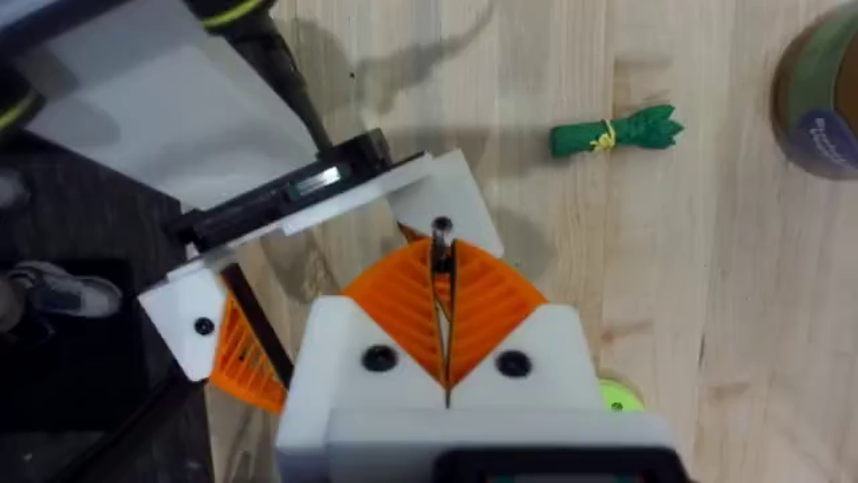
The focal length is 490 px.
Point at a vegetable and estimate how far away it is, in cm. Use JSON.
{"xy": [617, 134], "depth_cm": 38.1}
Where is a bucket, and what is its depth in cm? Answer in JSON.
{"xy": [819, 87], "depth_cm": 33.8}
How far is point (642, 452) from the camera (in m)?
0.09
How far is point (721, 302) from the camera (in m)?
0.43
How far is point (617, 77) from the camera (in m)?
0.39
